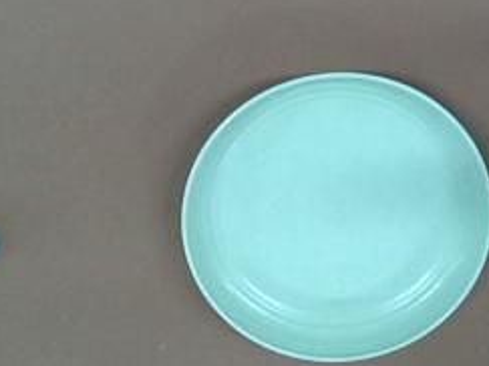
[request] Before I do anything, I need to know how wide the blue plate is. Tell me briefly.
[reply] Best guess: 19.9 centimeters.
